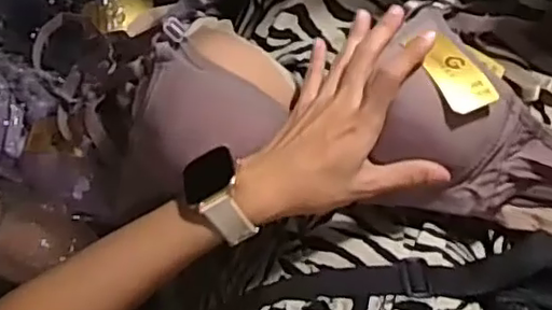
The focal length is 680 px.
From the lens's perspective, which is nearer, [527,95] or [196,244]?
[196,244]

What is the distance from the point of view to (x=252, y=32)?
1.946ft

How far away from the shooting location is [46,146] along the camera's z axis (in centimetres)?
65.0

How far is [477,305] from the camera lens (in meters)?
0.468

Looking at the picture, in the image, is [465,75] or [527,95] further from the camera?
[527,95]

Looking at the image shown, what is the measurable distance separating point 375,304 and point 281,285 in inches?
2.86

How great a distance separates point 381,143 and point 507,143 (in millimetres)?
99

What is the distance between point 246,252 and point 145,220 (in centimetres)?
9.7

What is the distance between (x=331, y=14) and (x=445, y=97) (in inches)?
6.27

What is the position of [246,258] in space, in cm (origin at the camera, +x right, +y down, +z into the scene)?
(-2.2, 7.8, 50.9)

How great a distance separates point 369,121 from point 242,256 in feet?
0.491

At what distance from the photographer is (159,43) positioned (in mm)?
484

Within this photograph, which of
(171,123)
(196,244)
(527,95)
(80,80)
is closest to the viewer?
(196,244)

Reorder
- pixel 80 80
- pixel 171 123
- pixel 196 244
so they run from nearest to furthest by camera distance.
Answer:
1. pixel 196 244
2. pixel 171 123
3. pixel 80 80

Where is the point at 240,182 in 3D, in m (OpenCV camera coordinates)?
(-0.022, 0.018, 0.435)

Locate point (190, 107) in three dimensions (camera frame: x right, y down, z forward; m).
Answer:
(-0.060, -0.034, 0.477)

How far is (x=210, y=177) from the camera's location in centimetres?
43.8

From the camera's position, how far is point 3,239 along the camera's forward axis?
72.2 centimetres

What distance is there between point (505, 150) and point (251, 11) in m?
0.253

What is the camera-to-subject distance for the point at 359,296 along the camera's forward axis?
446 mm

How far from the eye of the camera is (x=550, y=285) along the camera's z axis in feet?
1.658

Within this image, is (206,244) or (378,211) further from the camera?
(378,211)

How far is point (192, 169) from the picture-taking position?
44.9cm
